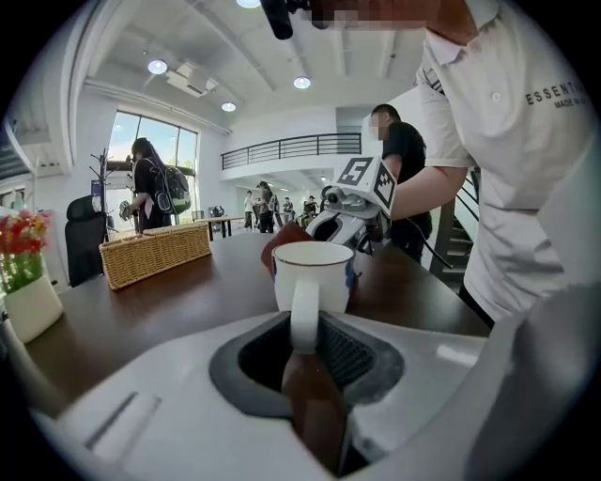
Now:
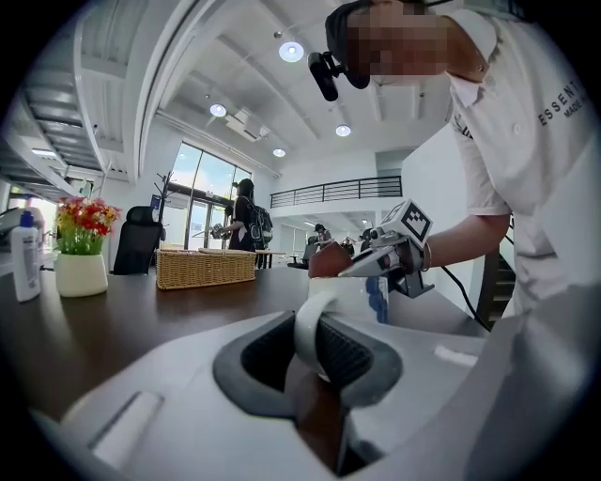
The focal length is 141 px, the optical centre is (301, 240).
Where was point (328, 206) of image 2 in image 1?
[285, 163]
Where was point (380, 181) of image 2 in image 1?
[340, 138]
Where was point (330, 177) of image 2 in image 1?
[286, 132]
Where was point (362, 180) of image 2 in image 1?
[320, 136]
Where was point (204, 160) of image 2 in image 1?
[143, 126]
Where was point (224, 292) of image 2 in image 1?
[181, 274]
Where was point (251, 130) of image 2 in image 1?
[195, 84]
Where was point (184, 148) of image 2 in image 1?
[119, 118]
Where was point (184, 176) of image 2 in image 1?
[121, 149]
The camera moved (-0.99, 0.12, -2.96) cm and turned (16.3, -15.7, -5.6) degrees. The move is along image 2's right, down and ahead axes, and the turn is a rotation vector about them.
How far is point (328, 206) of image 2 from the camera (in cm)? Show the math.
Match in image 1: (285, 163)
Lens distortion: small
Without the rotation = (285, 163) rotated by (-16.3, 15.7, 5.6) degrees = (329, 209)
Disparity in y = 209 - 206 = 3 px, too small to triangulate
Estimated depth ~ 570.0 cm
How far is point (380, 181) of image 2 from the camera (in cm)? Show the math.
Match in image 1: (340, 138)
Lens distortion: too large to triangulate
Estimated depth ~ 458.9 cm
